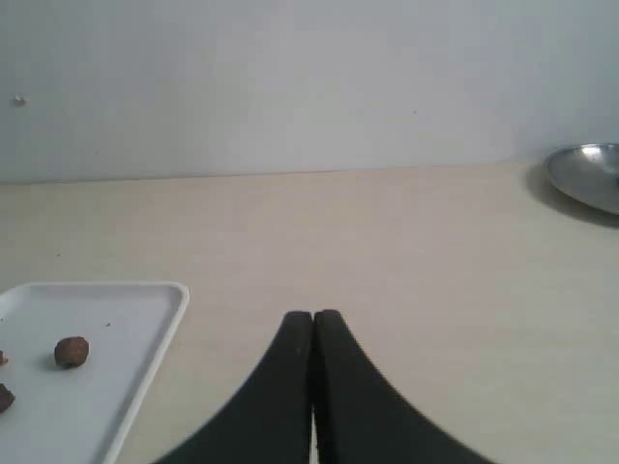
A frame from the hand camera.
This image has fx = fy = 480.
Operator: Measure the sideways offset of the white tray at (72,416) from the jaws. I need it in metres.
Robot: 0.170 metres to the left.
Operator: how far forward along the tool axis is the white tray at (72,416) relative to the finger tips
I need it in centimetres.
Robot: 17.5 centimetres.
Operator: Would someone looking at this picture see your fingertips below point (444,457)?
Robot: No.
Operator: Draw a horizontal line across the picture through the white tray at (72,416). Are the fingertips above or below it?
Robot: Above.
